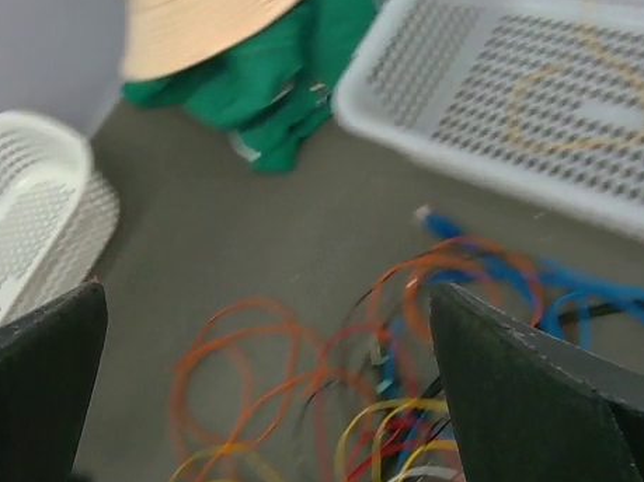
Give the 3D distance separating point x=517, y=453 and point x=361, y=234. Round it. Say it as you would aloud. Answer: thirty-nine centimetres
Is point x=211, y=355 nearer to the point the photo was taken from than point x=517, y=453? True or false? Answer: false
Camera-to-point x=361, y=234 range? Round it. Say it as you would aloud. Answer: forty-nine centimetres
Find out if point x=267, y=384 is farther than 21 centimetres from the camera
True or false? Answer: true
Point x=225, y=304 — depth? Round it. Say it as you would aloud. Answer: fifty centimetres
